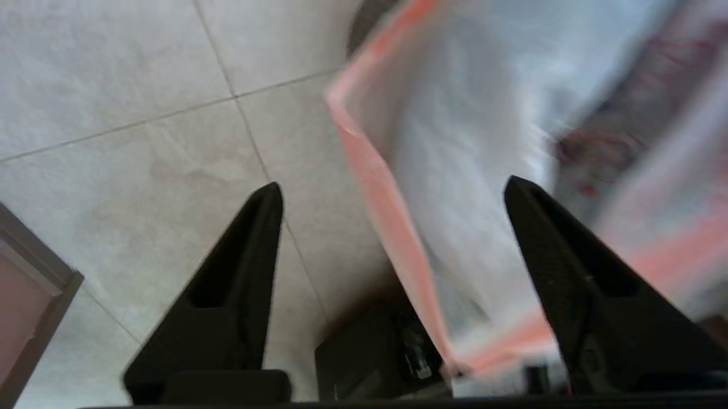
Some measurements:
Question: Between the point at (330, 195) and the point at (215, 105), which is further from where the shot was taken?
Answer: point at (330, 195)

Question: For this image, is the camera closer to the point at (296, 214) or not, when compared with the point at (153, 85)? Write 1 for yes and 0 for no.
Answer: 0

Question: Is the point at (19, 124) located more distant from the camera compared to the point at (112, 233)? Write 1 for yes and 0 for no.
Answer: 0

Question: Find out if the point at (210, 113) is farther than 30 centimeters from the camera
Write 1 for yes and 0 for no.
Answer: 1

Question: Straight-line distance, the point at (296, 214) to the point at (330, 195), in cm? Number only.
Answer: 5.7

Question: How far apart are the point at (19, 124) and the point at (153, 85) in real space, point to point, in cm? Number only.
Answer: 15.1

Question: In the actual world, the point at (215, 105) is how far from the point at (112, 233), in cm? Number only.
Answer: 23.8

